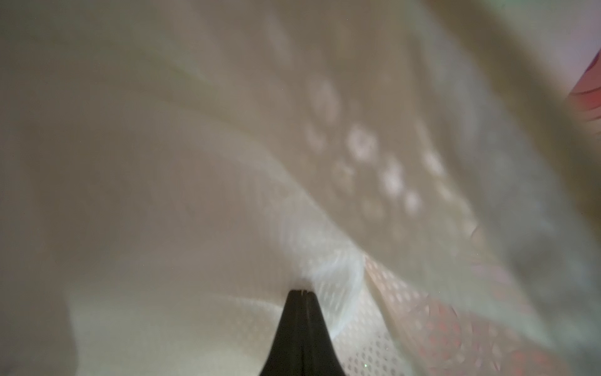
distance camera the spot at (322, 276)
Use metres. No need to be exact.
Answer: 0.10 m.
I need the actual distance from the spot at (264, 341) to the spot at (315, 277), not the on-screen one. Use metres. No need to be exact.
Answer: 0.04 m.
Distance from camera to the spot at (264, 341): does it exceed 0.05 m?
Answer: Yes.
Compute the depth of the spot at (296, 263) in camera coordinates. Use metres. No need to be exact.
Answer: 0.10 m.
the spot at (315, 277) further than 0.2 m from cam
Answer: No.
